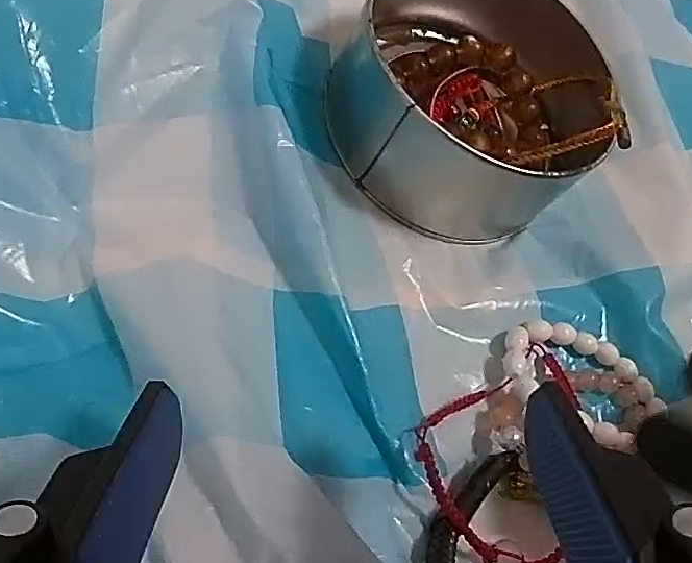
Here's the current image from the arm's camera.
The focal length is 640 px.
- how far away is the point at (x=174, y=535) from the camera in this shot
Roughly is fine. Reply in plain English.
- It's roughly 13 centimetres from the lens.
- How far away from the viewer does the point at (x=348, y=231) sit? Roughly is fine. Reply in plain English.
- Roughly 21 centimetres from the viewpoint.
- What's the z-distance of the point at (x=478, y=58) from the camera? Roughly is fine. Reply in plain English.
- I'd estimate 23 centimetres.
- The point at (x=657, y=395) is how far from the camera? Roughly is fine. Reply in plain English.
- Its depth is about 21 centimetres.
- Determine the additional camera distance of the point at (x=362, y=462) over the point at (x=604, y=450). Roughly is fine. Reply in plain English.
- The point at (x=362, y=462) sits 7 centimetres further back.
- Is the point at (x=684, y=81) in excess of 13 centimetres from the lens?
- Yes
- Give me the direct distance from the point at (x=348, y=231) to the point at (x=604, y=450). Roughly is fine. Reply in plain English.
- Straight line: 12 centimetres.
